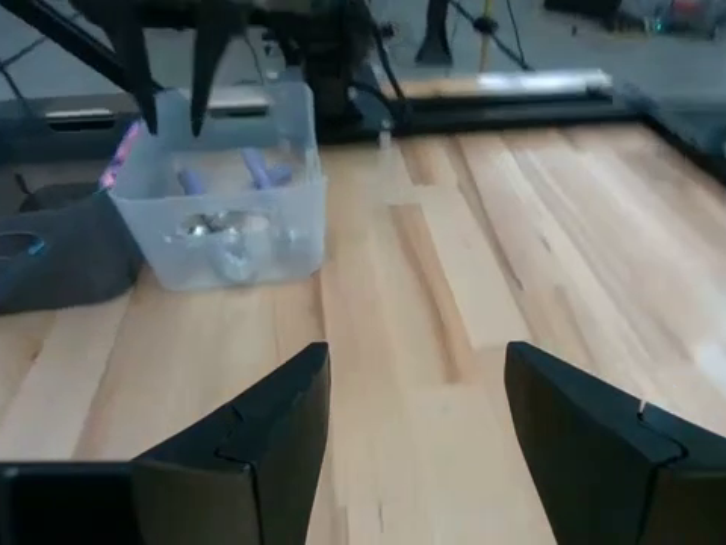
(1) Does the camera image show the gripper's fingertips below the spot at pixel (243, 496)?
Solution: No.
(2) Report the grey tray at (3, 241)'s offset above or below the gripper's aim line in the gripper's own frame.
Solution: 1.2 inches down.
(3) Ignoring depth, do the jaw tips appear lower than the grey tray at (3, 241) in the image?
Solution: Yes.
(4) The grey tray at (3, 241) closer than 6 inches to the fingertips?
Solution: No.
